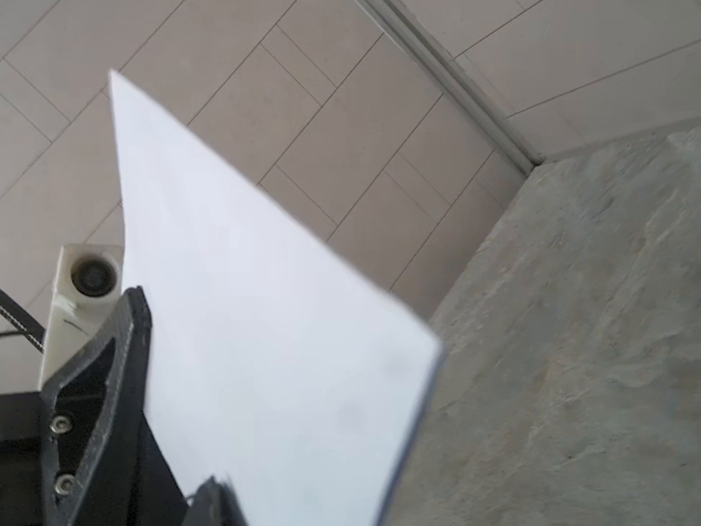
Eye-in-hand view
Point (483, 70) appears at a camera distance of 773 mm.
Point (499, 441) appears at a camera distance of 499 mm.
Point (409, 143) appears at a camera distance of 798 mm.
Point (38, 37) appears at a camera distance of 590 mm.
